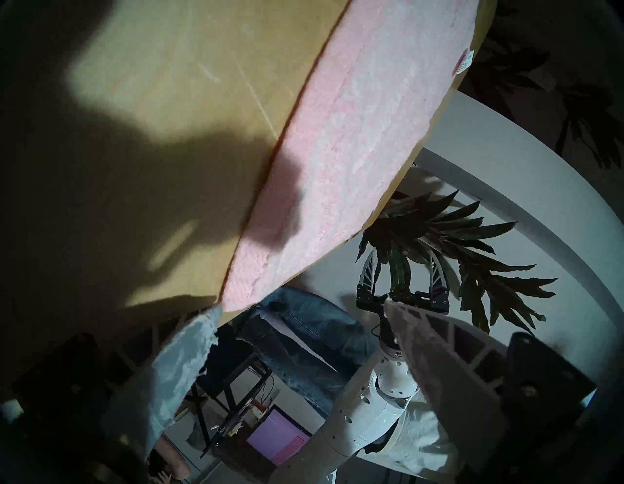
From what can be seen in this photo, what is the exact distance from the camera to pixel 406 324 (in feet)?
0.295

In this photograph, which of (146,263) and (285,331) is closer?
(146,263)

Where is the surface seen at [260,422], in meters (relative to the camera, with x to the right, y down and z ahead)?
(-0.287, 1.124, 1.335)

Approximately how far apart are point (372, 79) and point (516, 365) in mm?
121

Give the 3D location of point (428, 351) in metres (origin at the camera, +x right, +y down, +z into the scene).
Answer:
(0.042, 0.038, 0.076)

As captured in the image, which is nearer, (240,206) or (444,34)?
(240,206)

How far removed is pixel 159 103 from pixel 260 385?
1669mm

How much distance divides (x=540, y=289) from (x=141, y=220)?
4.173 feet

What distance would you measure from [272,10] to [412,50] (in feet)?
0.363

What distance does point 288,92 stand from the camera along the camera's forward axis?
7.5 centimetres

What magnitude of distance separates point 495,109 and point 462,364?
1.244 m

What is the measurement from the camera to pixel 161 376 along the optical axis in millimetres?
64

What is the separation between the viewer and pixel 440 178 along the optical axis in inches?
46.75

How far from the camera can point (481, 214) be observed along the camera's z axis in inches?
44.00

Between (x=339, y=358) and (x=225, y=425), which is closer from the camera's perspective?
(x=339, y=358)

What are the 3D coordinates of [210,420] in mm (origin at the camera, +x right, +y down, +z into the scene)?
(-930, 1736, 2030)

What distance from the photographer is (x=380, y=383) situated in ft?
1.374

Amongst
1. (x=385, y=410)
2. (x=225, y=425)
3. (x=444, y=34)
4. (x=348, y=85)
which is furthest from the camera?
(x=225, y=425)

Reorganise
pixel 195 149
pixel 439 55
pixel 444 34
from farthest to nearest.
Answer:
1. pixel 439 55
2. pixel 444 34
3. pixel 195 149

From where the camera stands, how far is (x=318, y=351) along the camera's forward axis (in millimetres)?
905

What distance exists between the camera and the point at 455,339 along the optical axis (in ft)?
0.238

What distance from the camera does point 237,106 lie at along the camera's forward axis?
63 millimetres

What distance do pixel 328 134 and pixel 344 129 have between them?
1.5 centimetres
